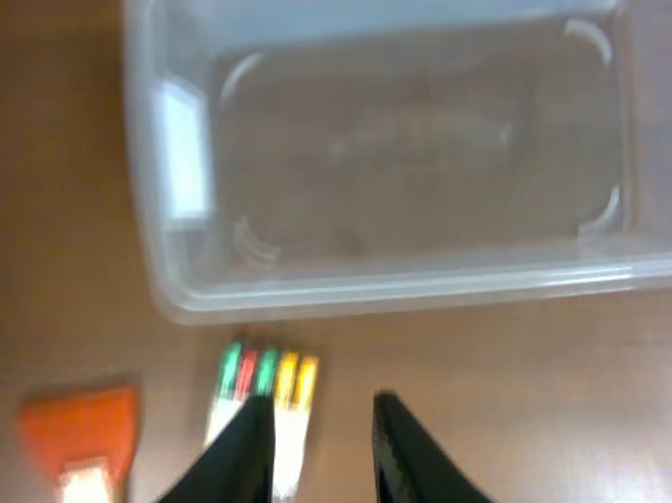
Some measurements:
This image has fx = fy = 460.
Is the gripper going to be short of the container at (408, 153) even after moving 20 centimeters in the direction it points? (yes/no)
Yes.
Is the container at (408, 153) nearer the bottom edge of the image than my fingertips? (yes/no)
No.
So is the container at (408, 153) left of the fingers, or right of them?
right
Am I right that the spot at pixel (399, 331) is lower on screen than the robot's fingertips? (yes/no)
No.
